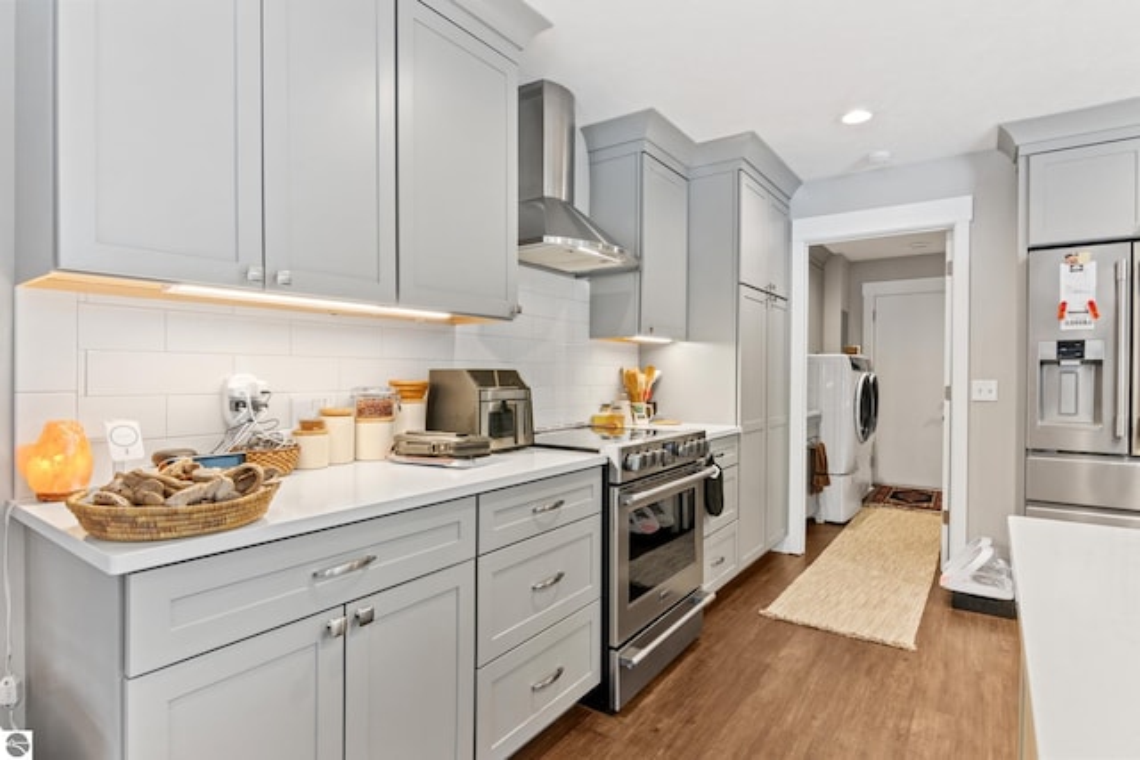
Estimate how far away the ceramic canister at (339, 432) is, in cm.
196.4
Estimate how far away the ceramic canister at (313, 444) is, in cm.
186.3
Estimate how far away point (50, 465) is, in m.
1.378
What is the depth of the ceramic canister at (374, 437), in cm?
204.3
